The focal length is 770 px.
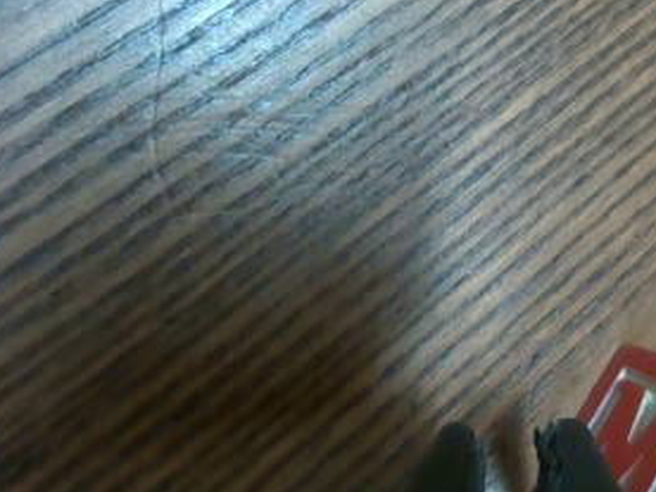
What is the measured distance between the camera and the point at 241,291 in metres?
0.105

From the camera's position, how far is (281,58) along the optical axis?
10.3cm

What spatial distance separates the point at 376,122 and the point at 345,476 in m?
0.048

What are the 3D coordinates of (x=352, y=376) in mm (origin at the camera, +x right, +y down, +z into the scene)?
(4, 18, 107)

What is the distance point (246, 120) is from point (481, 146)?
0.105ft

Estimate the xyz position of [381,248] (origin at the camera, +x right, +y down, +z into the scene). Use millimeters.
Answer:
(8, 0, 107)

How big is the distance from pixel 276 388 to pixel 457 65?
0.164ft

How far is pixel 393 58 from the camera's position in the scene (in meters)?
0.105

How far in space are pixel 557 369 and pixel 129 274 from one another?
6.0 centimetres

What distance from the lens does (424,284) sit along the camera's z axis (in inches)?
4.24

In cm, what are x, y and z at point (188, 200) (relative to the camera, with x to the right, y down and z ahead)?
(-1.7, -0.6, 10.3)

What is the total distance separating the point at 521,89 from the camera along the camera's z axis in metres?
0.108

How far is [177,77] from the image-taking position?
102 mm

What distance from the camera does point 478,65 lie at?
4.20 inches

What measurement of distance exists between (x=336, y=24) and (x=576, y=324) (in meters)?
0.055

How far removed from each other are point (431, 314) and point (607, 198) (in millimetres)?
32

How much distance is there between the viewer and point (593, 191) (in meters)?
0.110

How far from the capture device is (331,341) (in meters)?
0.107
